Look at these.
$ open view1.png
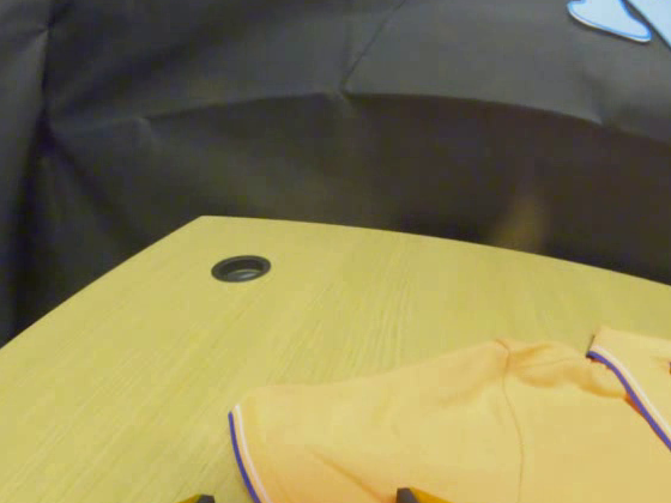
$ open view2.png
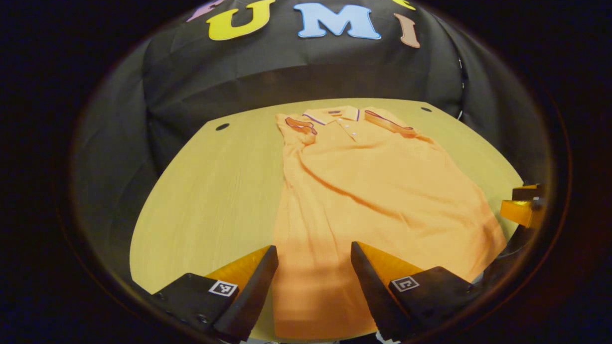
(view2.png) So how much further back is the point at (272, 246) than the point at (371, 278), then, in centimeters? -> 6.2
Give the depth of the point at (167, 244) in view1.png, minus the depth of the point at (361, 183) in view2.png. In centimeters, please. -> 19.1
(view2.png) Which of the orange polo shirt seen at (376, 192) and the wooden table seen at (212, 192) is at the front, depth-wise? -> orange polo shirt
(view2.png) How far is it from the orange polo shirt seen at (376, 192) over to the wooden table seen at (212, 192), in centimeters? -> 29.5
